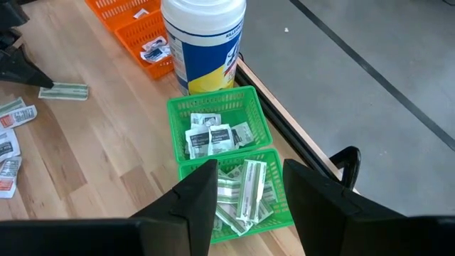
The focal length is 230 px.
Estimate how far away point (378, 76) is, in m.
1.65
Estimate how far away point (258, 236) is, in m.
0.36
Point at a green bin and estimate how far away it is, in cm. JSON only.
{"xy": [279, 220], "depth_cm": 32.5}
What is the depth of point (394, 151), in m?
1.41
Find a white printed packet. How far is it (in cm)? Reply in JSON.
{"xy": [222, 145], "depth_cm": 39.2}
